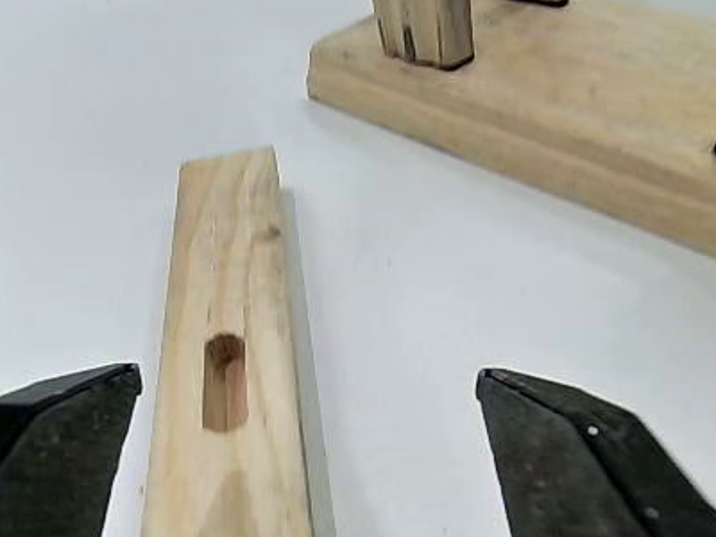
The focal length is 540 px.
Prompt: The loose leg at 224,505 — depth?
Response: around 11.8cm

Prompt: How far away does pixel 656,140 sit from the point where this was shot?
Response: around 22.0cm

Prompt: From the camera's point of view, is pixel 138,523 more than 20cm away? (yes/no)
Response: no

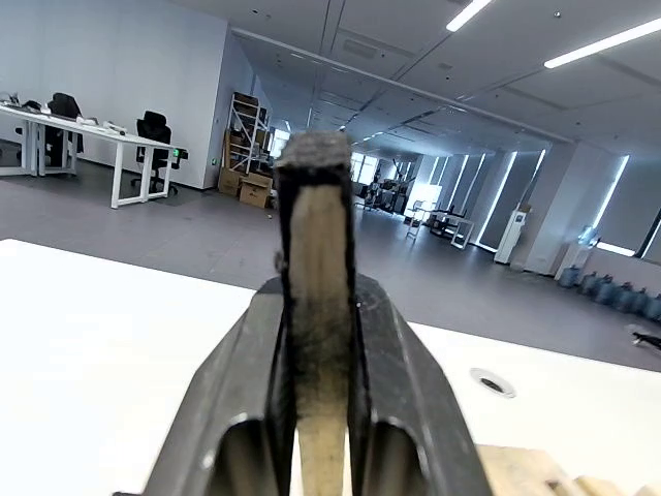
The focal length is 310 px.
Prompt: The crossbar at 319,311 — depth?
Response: around 6.4cm

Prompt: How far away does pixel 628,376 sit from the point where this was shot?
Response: around 56.5cm

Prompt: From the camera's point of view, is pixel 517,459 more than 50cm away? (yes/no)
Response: no

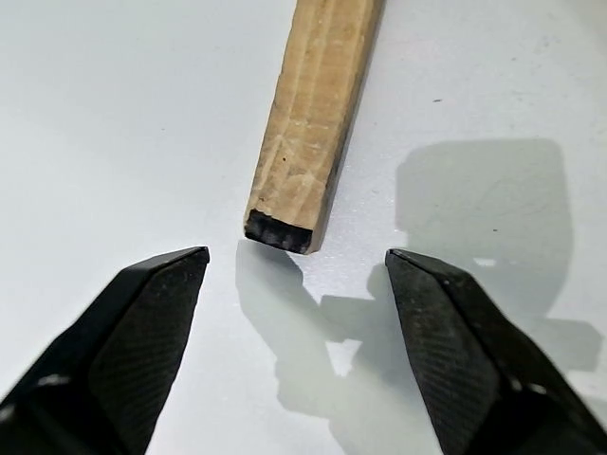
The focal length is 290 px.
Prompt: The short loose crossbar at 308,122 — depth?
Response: around 9.9cm

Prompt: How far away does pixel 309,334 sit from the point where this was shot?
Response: around 11.4cm

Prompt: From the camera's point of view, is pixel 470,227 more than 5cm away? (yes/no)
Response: yes

